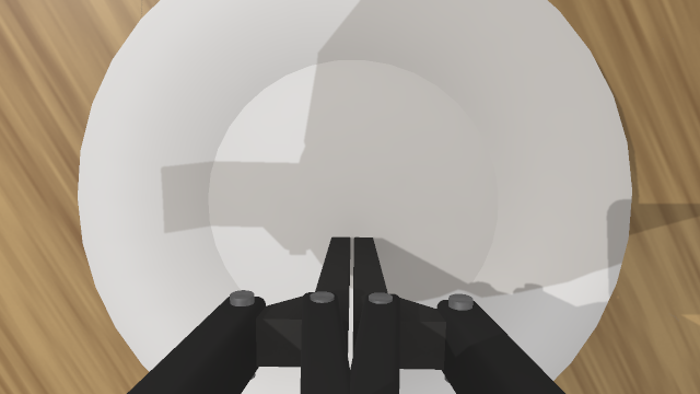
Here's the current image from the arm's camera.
How far apart are point (325, 207) and the plate located at (353, 150) in real space, point to point in cm?
1.8 centimetres
Find the depth of the plate located at (353, 150). [cm]
17.2 centimetres
Any idea how far point (667, 294) is from point (218, 212) in cm?
12.9 centimetres
Point (578, 18) closer than 20 centimetres to the lens? (yes/no)
Yes
Camera-to-point (325, 207) range in cm?
17.6 centimetres
Point (608, 41) from point (578, 18), distance in cm?
1.0 centimetres
Measure point (692, 211) to point (335, 137), straight line. [cm]
10.1 centimetres
Point (608, 41) is how far from the camera in cm?
16.8 centimetres
